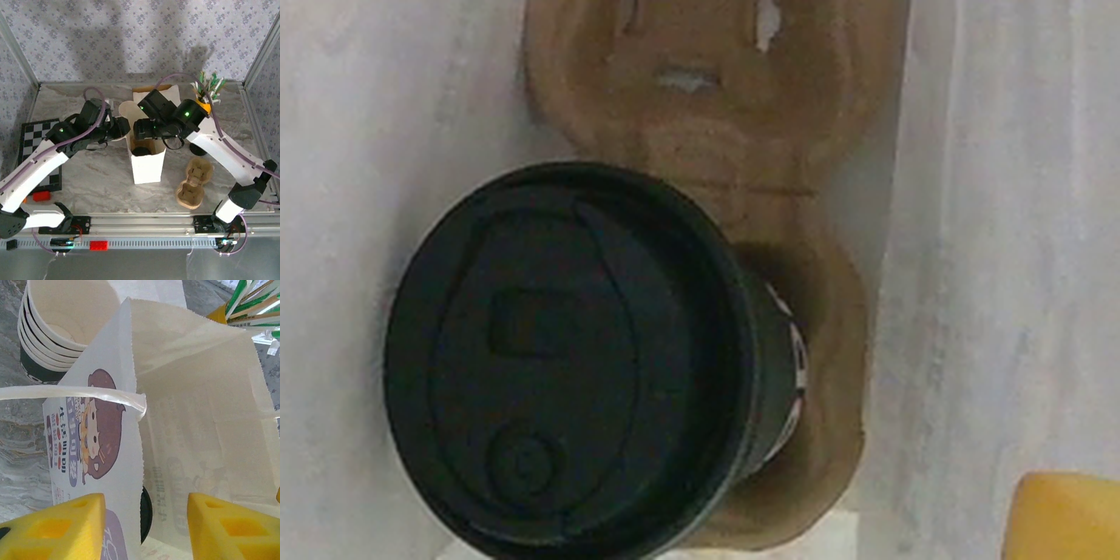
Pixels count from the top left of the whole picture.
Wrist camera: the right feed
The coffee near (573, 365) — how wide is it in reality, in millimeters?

87 millimeters

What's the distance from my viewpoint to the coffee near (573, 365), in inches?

9.0 inches

